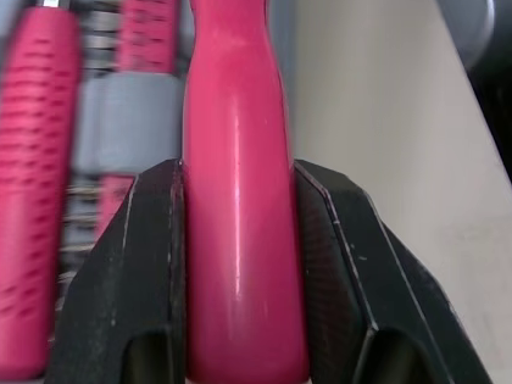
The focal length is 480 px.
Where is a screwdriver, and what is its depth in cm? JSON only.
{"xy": [235, 239], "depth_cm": 7.8}
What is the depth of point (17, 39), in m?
0.14
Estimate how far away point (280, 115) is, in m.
0.09
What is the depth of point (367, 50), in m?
0.18
